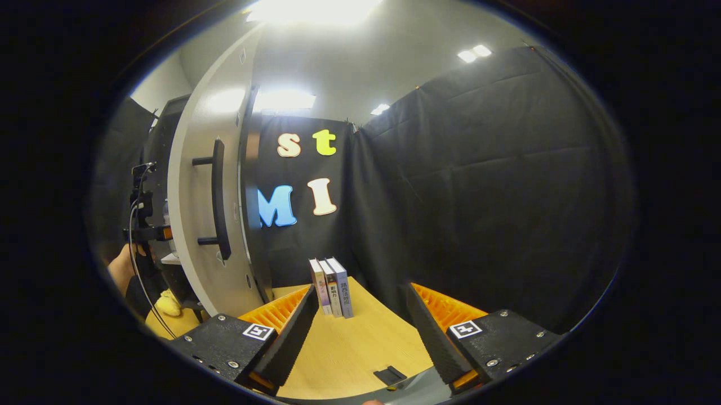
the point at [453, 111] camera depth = 64 cm
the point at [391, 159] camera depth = 105 cm
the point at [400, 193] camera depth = 100 cm
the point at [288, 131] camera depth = 119 cm
